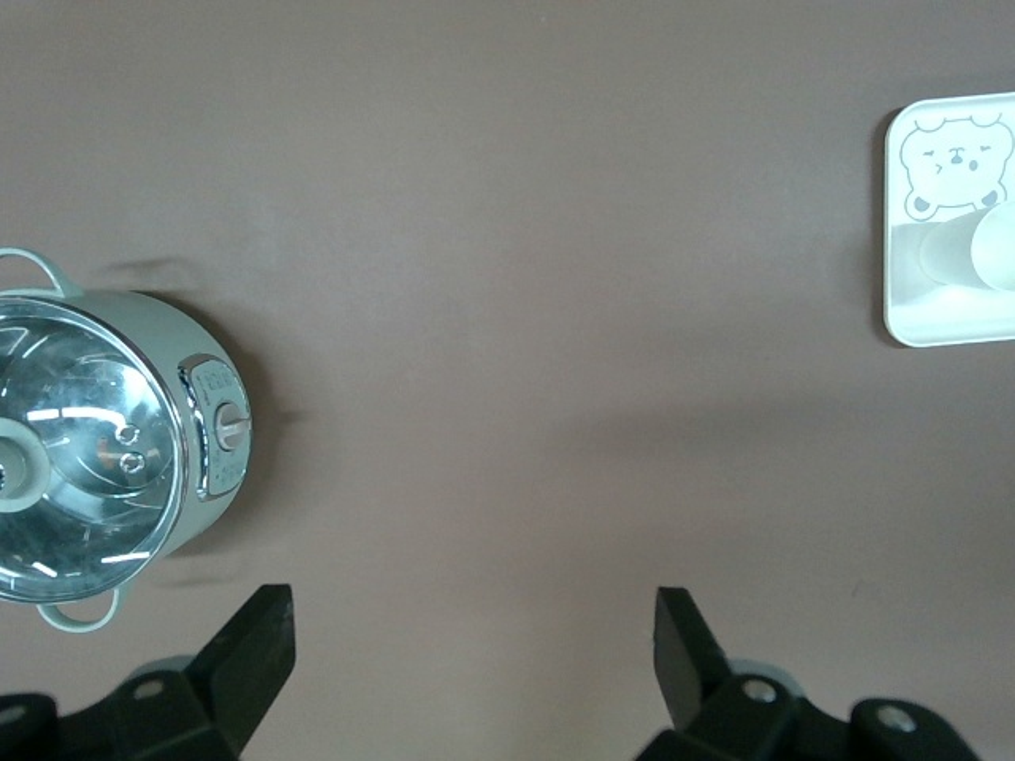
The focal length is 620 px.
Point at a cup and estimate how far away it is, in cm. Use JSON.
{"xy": [968, 252], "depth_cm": 52.8}
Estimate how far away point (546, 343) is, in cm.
58.5
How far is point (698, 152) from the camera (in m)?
0.560
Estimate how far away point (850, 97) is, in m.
0.553
